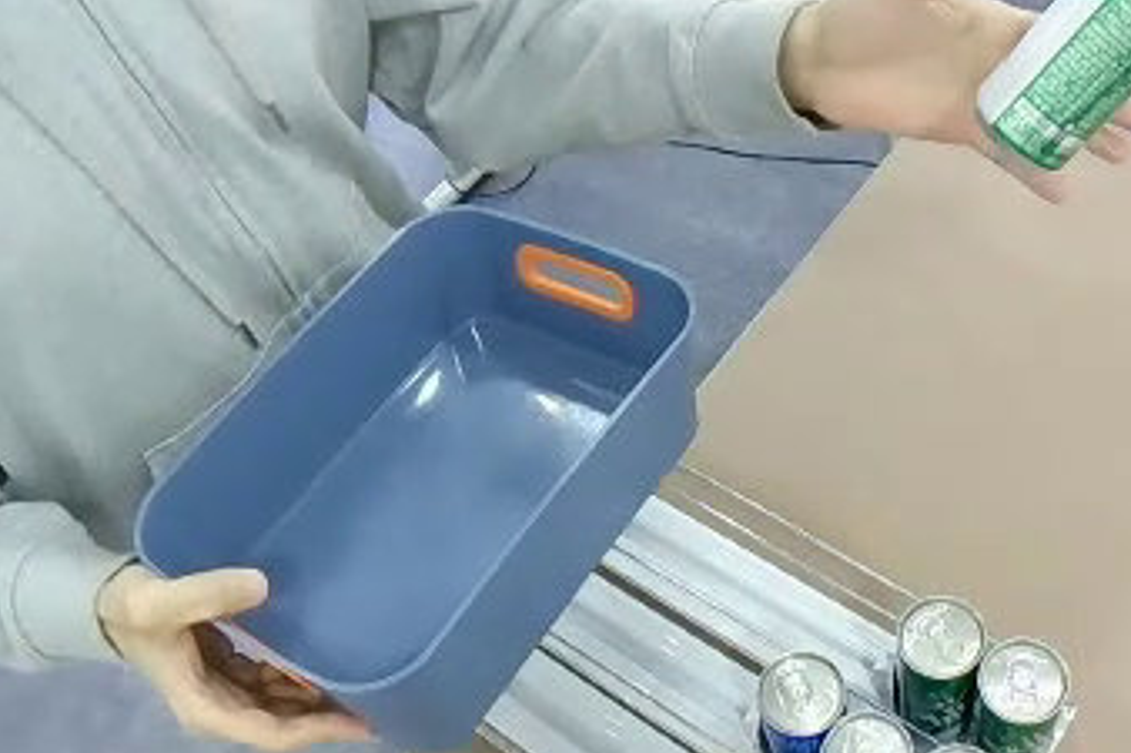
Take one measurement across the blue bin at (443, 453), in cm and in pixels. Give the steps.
Actual span: about 22.1 cm
Edge pixels: (295, 338), (595, 562)
Apparent span = sqrt((595 - 295)^2 + (562 - 338)^2) = 374 px
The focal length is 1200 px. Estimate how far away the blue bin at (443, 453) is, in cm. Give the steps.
Distance from the camera = focal length * actual span / apparent span = 1200 * 22.1 / 374 = 70.9 cm
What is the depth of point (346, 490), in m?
0.74
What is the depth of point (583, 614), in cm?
86.7
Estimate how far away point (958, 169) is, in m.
1.03
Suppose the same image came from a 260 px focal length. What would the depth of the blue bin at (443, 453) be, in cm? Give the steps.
Distance from the camera = focal length * actual span / apparent span = 260 * 22.1 / 374 = 15.4 cm
